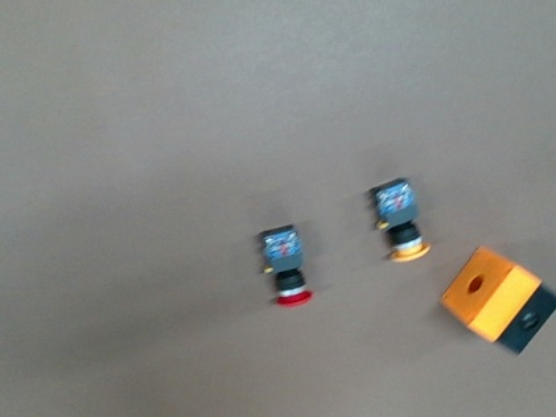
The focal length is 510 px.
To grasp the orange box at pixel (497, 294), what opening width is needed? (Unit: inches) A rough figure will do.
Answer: 4 inches.
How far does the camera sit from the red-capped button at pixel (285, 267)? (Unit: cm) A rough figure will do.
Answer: 50 centimetres.
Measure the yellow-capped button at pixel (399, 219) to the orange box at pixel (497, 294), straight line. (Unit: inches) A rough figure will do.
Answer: 5 inches.
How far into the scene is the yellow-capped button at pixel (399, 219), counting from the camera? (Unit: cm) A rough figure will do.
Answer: 50 centimetres.
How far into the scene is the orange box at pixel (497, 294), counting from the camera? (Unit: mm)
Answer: 481 millimetres.
